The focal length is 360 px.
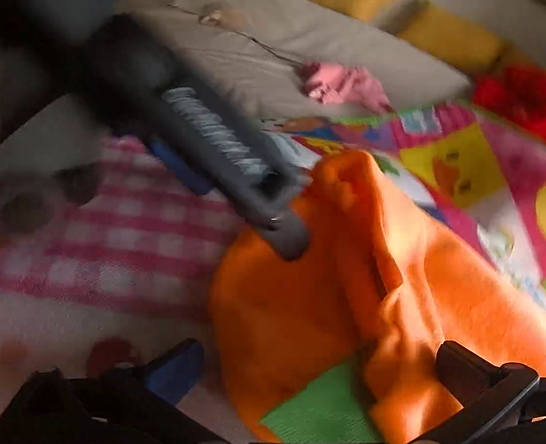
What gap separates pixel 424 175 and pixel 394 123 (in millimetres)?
171

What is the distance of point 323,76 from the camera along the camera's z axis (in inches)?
39.57

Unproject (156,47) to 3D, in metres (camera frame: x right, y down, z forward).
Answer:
(-0.032, -0.047, 0.086)

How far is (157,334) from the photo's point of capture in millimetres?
154

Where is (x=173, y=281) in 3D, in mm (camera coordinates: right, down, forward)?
(-52, 30, 182)

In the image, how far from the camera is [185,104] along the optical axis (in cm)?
9.2

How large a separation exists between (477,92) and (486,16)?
1.546ft

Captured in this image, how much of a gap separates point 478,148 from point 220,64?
760 mm

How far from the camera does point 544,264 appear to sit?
1.659 ft

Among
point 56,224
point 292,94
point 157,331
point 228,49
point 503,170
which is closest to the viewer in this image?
point 157,331

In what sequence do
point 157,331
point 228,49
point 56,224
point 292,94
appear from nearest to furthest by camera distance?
point 157,331 < point 56,224 < point 292,94 < point 228,49

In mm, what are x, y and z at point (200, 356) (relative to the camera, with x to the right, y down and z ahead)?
(-28, 49, 126)

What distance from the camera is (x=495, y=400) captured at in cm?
6.3

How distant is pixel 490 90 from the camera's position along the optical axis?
100.7cm

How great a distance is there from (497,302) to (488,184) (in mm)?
549

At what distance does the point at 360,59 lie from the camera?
4.239ft

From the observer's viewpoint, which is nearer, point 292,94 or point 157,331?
point 157,331

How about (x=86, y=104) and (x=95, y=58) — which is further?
(x=86, y=104)

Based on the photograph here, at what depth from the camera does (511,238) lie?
0.547m

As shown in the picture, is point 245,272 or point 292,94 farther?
point 292,94

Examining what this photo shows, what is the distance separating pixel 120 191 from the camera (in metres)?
0.223

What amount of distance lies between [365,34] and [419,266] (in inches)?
55.76

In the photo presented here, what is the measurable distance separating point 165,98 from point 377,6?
5.470 ft
